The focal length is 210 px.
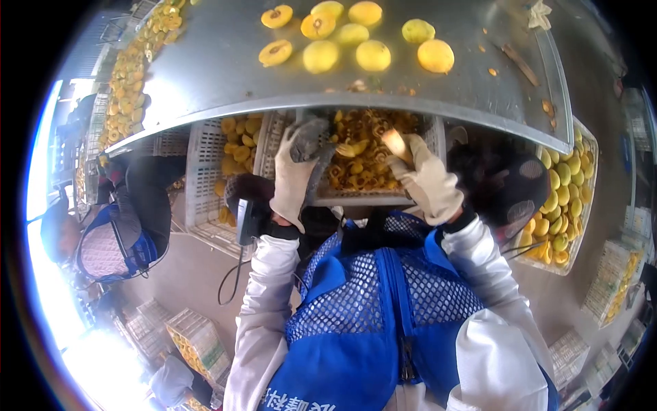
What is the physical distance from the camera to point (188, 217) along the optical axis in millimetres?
640

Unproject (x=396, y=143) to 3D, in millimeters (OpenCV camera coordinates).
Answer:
(65, -94, 272)

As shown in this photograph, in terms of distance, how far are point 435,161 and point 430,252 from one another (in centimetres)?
12.2

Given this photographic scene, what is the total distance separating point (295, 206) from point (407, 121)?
554 mm

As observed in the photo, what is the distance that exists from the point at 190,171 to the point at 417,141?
766 mm

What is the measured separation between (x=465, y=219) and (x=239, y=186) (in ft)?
1.438

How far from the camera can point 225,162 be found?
2.449 ft

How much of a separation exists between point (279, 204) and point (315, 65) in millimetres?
270

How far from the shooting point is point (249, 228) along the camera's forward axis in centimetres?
28.1

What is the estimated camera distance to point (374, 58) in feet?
0.973

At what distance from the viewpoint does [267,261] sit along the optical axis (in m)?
0.285

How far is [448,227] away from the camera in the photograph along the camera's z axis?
0.909 ft

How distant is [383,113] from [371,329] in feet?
2.258

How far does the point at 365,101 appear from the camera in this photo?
0.287 m

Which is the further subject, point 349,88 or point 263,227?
point 349,88

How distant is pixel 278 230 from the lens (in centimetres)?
28.9

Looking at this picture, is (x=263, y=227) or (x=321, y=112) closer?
(x=263, y=227)

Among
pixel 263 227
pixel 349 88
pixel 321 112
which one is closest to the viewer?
pixel 263 227

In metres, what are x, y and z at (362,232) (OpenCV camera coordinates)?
(0.024, 0.032, 0.342)

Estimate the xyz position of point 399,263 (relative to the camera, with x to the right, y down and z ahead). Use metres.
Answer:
(0.056, 0.056, 0.222)

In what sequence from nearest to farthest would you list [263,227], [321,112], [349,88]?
[263,227] < [349,88] < [321,112]

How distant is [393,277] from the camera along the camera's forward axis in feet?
0.680
